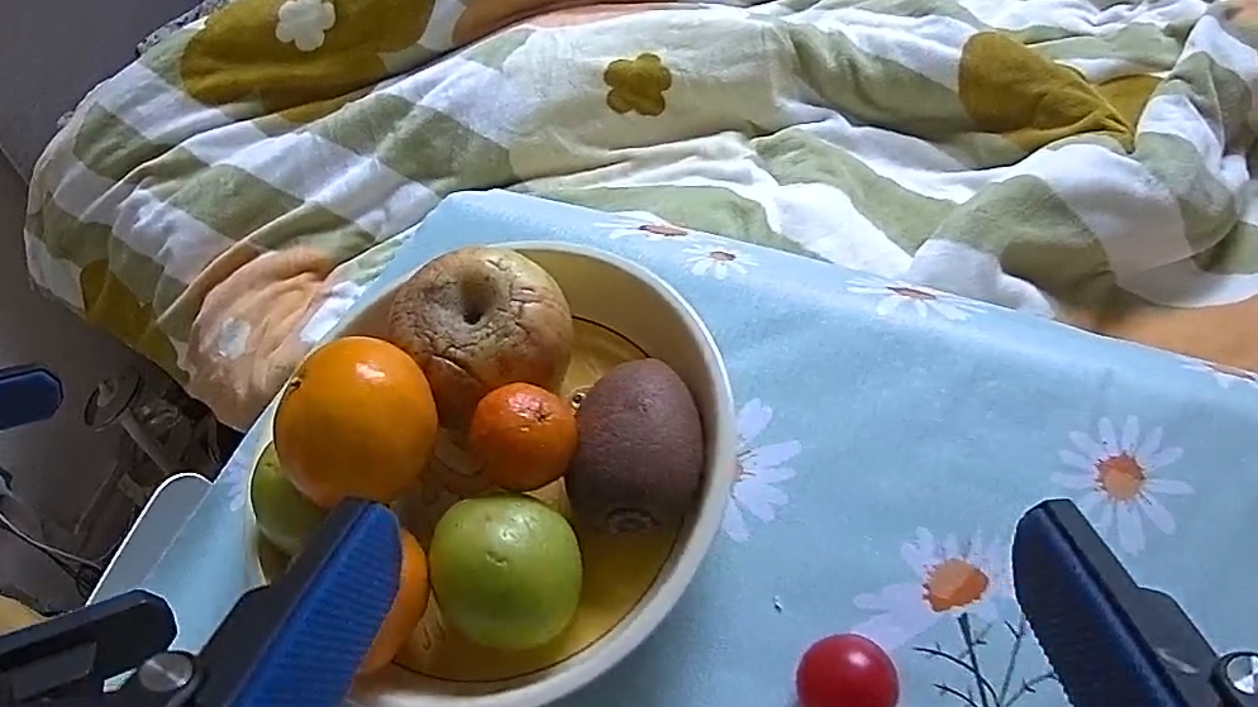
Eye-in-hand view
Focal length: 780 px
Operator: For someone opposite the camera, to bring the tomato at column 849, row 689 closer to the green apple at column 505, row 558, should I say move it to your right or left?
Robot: right
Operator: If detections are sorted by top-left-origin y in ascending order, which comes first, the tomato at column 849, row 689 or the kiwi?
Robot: the kiwi
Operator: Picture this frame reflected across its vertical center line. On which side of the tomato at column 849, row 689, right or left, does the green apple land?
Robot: right
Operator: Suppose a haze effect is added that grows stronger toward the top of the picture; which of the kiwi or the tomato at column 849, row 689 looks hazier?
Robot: the kiwi
